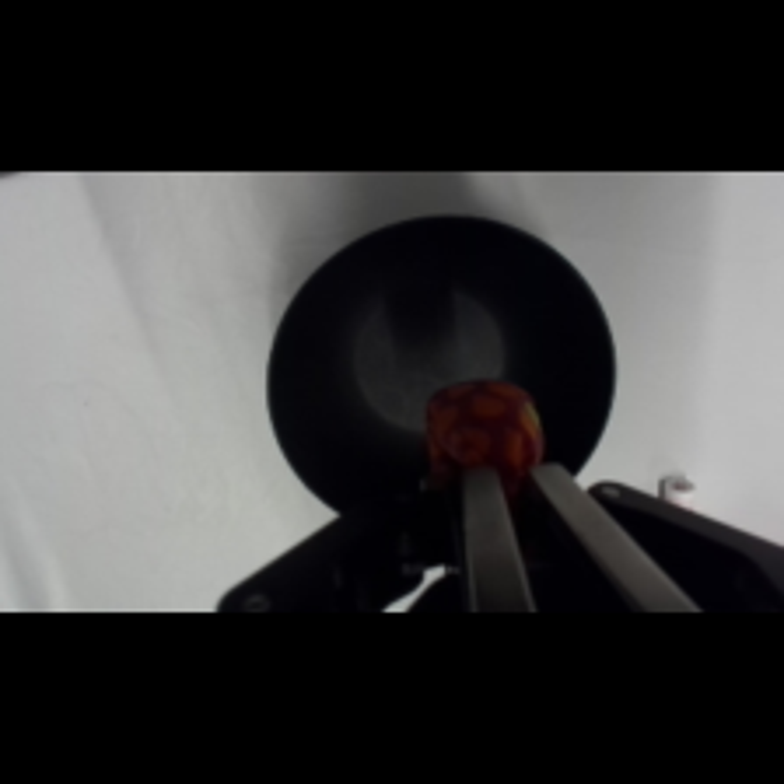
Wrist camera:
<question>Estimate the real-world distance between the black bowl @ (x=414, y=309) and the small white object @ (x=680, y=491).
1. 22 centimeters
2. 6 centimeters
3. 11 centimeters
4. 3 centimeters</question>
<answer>1</answer>
